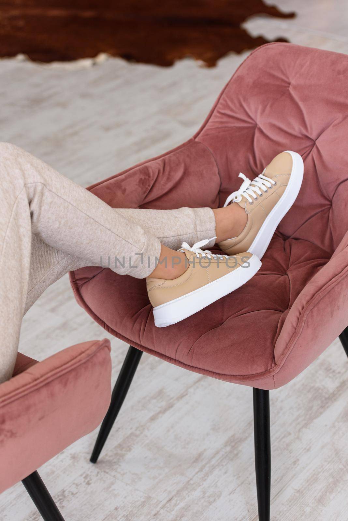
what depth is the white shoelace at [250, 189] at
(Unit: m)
The depth is 1.916 metres.
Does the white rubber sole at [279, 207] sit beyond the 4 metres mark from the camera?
no
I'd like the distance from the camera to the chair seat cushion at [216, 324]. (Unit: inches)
The depth is 68.2 inches.
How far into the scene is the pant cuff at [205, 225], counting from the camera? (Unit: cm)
185.6 centimetres from the camera.
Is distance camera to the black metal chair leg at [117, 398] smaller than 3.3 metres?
yes
